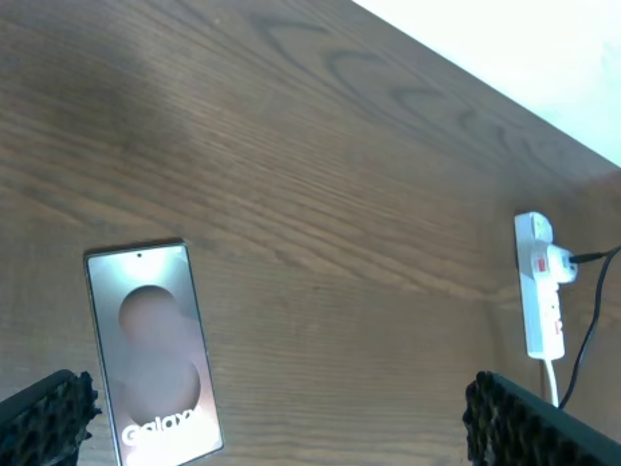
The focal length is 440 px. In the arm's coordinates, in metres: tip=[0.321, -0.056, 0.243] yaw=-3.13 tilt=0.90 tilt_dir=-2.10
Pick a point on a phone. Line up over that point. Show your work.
Phone: at (165, 427)
Going straight down, the gripper lands at: (78, 373)
Offset right in the picture ≈ 0.064 m
Offset up in the picture ≈ -0.038 m
Picture right, in the arm's axes = (cos(yaw), sin(yaw)) = (cos(-3.13), sin(-3.13)) = (-1.000, -0.012)
Picture up, in the arm's axes = (-sin(yaw), cos(yaw)) = (0.012, -1.000)
Move = offset right × picture right + offset up × picture up = 0.064 × (-1.000, -0.012) + (-0.038) × (0.012, -1.000) = (-0.064, 0.037) m
Target = tip + move = (0.321, -0.056) + (-0.064, 0.037) = (0.257, -0.019) m
Length of the move = √((-0.064)² + 0.037²) = 0.074 m
Already lined up (within 0.02 m)? 0.074 ≥ 0.02, so no
